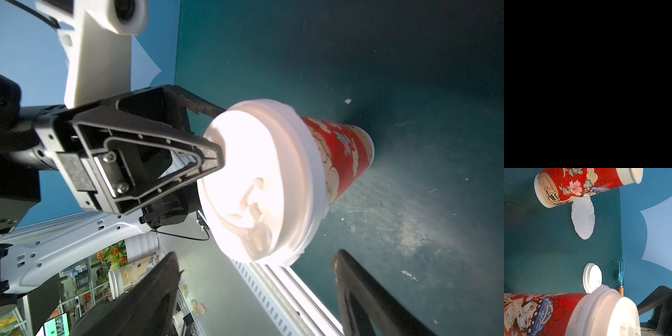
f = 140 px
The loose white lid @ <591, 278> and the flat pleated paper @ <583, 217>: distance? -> 16.0 centimeters
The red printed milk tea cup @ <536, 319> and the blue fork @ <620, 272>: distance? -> 53.9 centimeters
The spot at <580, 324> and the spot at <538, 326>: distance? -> 4.6 centimeters
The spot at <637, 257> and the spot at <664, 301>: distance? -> 56.6 centimeters
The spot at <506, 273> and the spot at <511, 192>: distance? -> 12.2 centimeters
